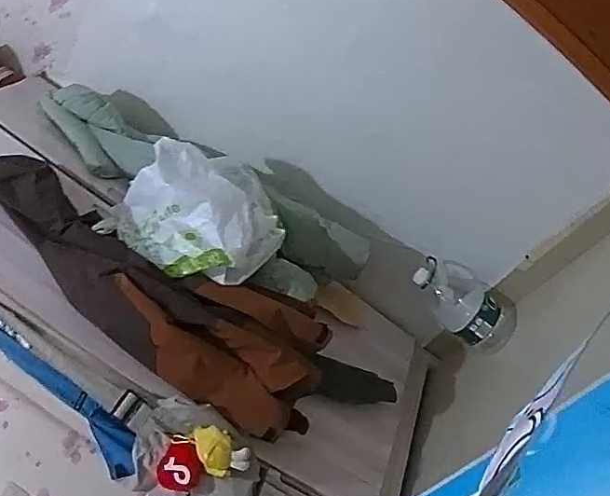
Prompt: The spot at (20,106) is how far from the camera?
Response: 156.2 cm, roughly.

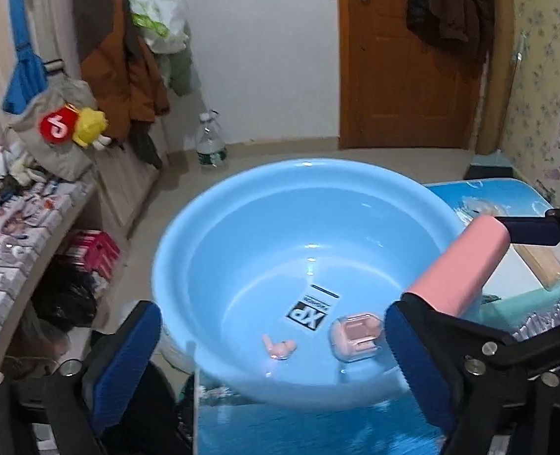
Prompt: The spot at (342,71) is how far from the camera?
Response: 139.5 cm, roughly.

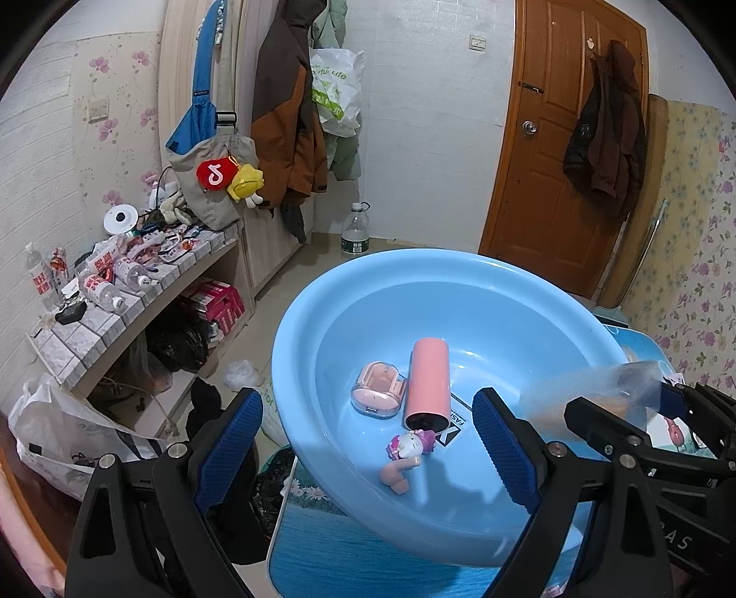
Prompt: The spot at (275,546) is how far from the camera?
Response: 12.9 cm, roughly.

